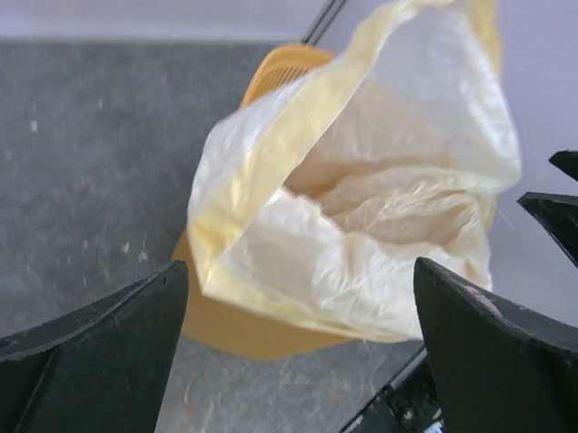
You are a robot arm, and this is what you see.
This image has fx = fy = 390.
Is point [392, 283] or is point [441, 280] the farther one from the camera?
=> point [392, 283]
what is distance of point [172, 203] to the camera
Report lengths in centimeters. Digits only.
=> 56.5
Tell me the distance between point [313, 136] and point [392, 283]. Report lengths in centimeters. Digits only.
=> 11.5
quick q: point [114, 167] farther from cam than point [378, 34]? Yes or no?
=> Yes.
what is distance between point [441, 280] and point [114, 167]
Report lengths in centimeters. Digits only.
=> 52.3
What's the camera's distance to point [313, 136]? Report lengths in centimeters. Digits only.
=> 20.7
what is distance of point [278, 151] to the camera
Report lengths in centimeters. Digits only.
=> 20.8
